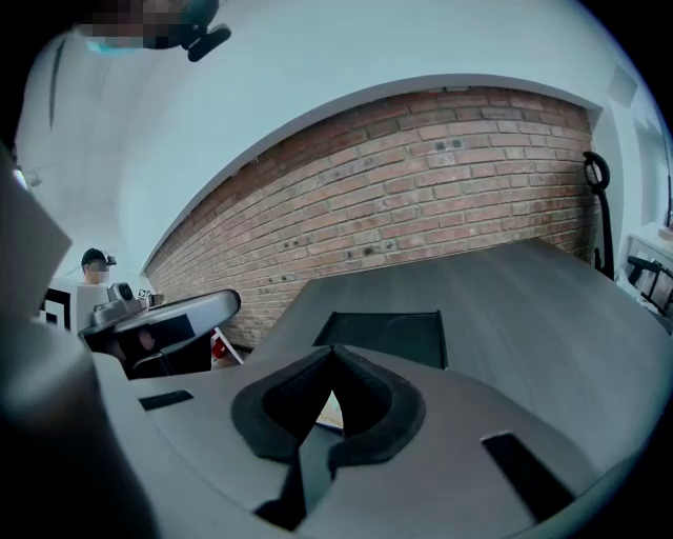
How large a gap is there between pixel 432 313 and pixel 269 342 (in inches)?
18.49

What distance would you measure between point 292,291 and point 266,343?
1.539 ft

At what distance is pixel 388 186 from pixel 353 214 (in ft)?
0.59

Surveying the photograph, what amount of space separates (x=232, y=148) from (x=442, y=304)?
96.0 centimetres

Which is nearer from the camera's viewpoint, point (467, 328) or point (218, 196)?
point (467, 328)

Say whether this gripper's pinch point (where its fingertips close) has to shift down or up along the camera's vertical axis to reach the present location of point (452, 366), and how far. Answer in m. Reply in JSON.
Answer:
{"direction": "down", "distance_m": 0.137}

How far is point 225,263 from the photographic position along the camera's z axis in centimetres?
99.9

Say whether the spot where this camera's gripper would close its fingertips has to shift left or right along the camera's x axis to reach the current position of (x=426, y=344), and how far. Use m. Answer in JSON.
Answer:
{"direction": "right", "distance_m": 0.162}

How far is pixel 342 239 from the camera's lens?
0.71m

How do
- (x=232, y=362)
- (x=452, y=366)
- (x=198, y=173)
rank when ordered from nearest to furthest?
(x=452, y=366), (x=198, y=173), (x=232, y=362)

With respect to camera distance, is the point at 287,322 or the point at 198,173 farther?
the point at 198,173

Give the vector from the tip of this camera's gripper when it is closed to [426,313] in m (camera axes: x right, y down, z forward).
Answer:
(0.193, 0.044, 0.183)

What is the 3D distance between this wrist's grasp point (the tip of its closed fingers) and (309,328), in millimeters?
401

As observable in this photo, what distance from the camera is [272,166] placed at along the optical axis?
645mm

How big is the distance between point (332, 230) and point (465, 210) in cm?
56.8

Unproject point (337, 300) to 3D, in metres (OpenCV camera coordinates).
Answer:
(0.007, 0.129, 0.578)

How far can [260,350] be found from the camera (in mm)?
436

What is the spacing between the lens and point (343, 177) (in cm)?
59.6

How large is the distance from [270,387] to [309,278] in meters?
0.80

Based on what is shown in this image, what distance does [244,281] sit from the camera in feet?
3.32

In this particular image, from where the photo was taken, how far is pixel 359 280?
664 mm

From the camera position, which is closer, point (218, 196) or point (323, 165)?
point (323, 165)

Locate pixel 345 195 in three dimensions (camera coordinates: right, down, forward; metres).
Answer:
(0.043, -0.292, 0.624)

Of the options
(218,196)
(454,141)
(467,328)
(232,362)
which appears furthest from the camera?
(232,362)

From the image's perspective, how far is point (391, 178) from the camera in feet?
1.80

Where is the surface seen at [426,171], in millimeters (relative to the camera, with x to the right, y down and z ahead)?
(347, -360, 501)

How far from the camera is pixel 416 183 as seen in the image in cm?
53.1
